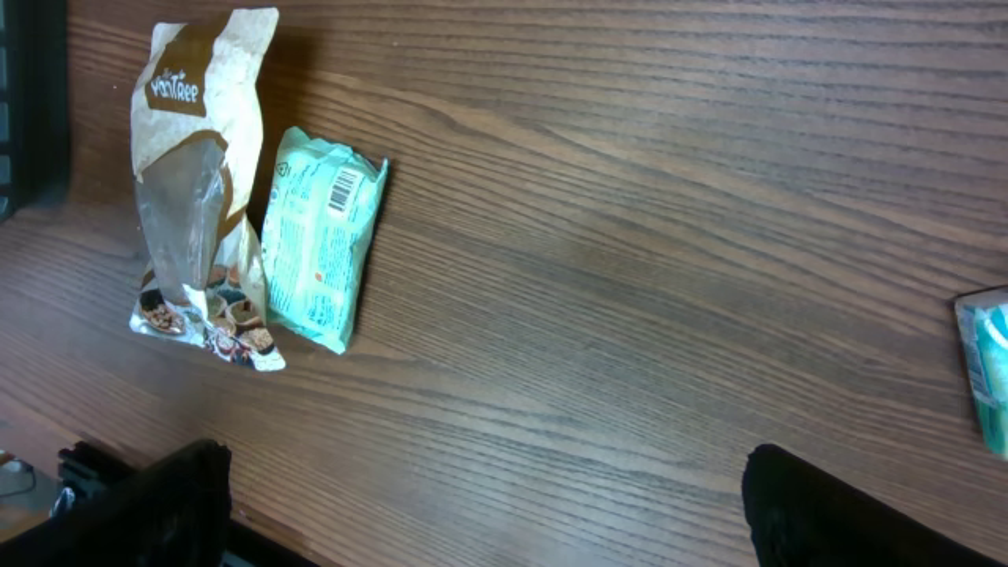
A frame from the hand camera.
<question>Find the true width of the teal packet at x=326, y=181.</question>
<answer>about 7.0 centimetres</answer>
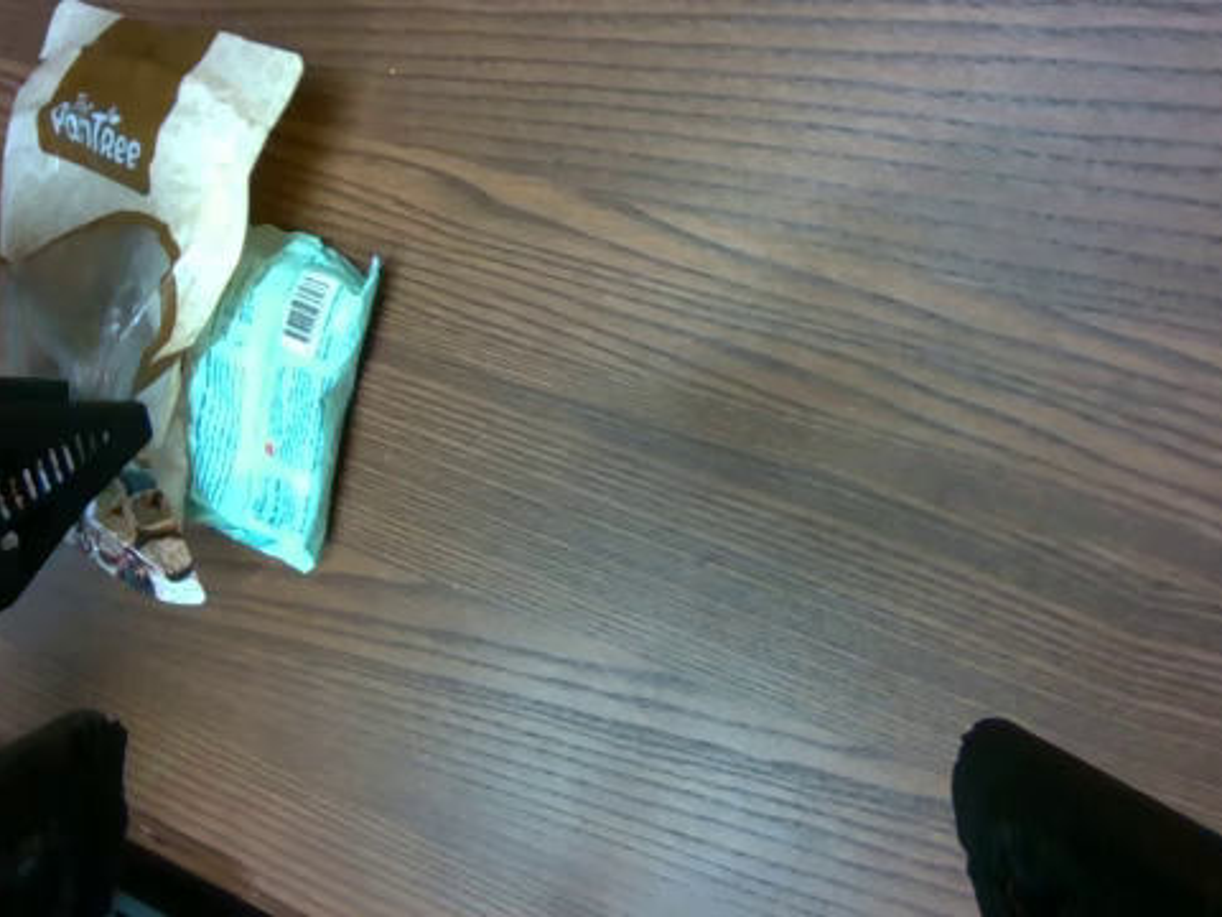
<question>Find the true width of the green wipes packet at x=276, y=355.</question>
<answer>about 6.3 centimetres</answer>
